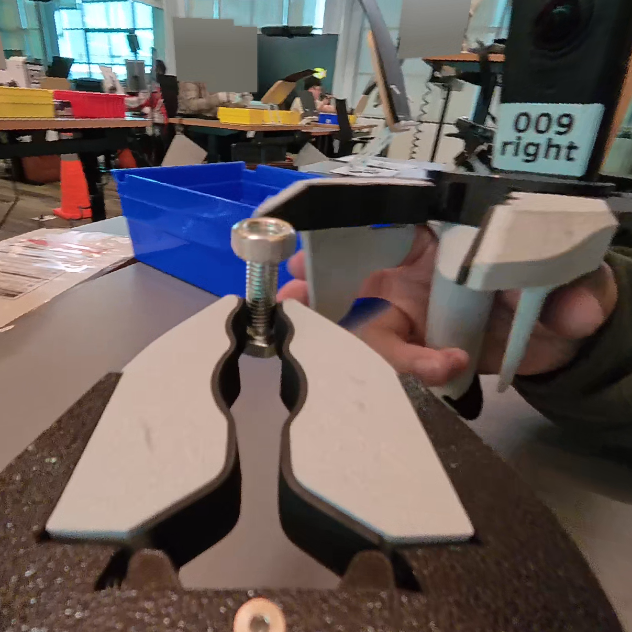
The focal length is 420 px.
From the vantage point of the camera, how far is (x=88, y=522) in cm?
5.8

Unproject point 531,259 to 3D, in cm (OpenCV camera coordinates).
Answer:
(4.6, -1.2, 10.2)

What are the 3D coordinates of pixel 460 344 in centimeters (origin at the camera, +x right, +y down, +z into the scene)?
(6.2, 1.4, 19.8)

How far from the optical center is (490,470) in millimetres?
76

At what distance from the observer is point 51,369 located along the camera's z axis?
0.925ft

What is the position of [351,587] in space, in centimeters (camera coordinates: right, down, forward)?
(0.4, 3.6, 5.5)

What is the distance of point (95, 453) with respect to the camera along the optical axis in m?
0.069

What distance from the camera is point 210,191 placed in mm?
576

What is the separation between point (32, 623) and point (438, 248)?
0.187 meters

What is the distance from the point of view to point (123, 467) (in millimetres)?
67

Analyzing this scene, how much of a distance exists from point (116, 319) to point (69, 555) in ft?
1.124

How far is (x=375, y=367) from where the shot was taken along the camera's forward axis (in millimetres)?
98

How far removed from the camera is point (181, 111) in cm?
338.0

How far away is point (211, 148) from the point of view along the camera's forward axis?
327.4cm

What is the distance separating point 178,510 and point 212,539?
1.2 cm
